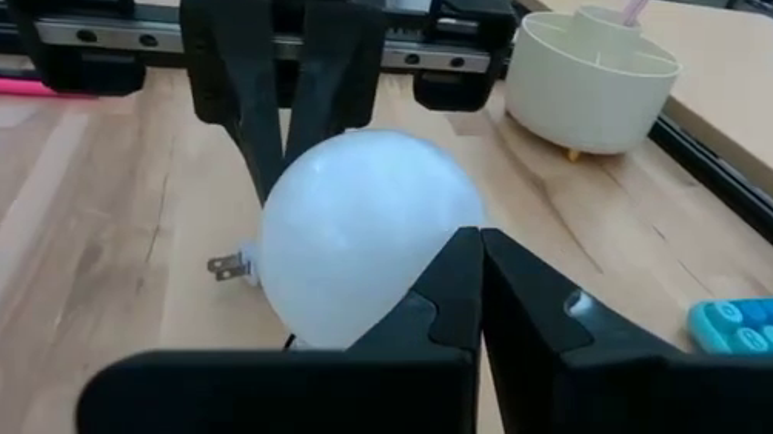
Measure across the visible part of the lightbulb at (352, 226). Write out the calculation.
Physical span ≈ 5.1 cm
Opposite edges: (271, 301), (438, 149)
Span in the image = √((438 − 271)² + (301 − 149)²) = 226 px
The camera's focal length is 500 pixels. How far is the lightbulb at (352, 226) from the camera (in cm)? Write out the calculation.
Depth = focal length × physical span ÷ span in the image = 500 × 5.1 ÷ 226 = 11.3 cm
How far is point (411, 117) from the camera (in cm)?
46.7
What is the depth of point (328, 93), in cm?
16.8
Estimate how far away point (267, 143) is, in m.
0.154
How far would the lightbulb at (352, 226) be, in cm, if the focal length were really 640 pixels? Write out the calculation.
Depth = focal length × physical span ÷ span in the image = 640 × 5.1 ÷ 226 = 14.4 cm
